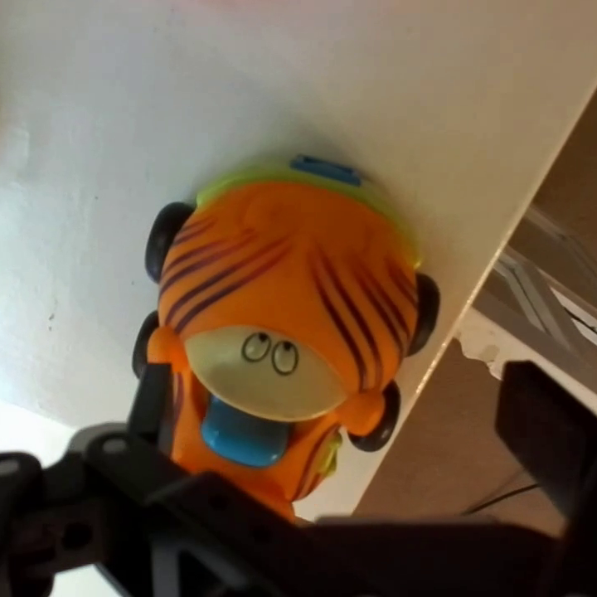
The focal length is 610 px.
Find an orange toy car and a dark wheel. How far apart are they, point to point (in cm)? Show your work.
Orange toy car: pixel (293, 317), depth ≈ 16.7 cm
Dark wheel: pixel (175, 214), depth ≈ 20.0 cm
Difference across the image ≈ 4.8 cm
Depth difference = 20.0 - 16.7 = 3.3 cm
Distance = sqrt(difference across the image^2 + depth difference^2) = sqrt(4.8^2 + 3.3^2) = 5.8 cm
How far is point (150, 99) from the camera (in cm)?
20.7
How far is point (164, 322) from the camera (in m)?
0.182
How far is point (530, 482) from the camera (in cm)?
148.4
